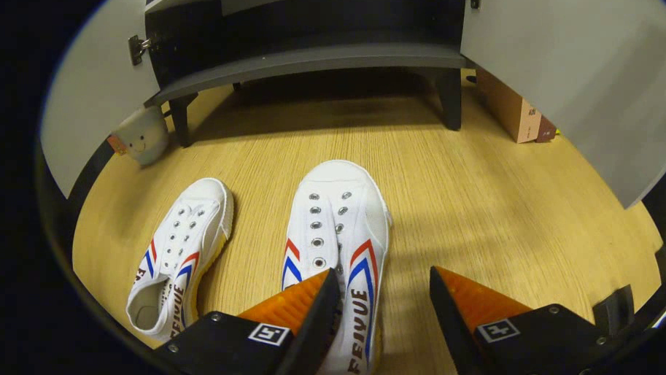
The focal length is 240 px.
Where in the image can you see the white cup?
(142,137)

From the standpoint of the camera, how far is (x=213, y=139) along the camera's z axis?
391 mm

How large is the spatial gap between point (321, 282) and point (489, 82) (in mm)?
432

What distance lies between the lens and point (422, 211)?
8.95 inches

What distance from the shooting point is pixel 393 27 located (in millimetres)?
392

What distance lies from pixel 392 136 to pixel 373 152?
4.7cm

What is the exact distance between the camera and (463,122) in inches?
12.65

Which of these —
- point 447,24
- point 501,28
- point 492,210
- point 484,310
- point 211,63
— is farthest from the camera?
point 211,63

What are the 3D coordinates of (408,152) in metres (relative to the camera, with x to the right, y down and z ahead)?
(0.098, -0.051, 0.292)

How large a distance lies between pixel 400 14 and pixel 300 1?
23.8 cm

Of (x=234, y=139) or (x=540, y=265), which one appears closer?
(x=540, y=265)

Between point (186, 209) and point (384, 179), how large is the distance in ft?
0.761

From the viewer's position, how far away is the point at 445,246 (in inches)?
7.70

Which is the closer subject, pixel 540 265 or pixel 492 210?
pixel 540 265

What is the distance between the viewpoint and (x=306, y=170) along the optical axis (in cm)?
29.9

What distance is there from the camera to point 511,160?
250 mm

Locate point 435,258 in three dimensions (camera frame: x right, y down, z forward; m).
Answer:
(0.089, 0.076, 0.190)

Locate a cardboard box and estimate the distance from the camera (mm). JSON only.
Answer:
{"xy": [513, 109], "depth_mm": 251}

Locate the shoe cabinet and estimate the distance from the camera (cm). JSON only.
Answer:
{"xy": [306, 62], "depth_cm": 24.2}

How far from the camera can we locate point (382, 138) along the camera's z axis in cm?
32.0
